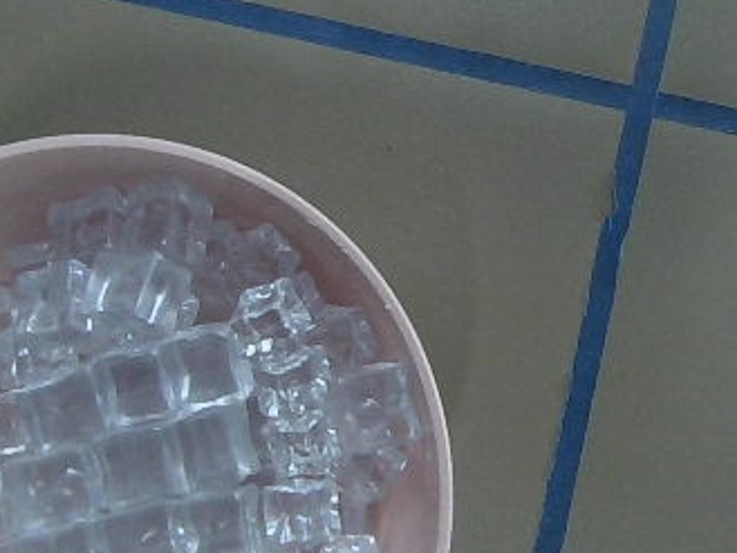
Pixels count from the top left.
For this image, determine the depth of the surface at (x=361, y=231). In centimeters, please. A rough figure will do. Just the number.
39
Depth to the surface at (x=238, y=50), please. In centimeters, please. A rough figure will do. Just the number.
39
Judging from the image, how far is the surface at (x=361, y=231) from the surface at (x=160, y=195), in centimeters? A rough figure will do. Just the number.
8
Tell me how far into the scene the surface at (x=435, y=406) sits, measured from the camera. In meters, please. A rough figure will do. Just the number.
0.29
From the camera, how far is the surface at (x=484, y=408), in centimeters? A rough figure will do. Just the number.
39
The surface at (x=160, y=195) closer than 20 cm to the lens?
no
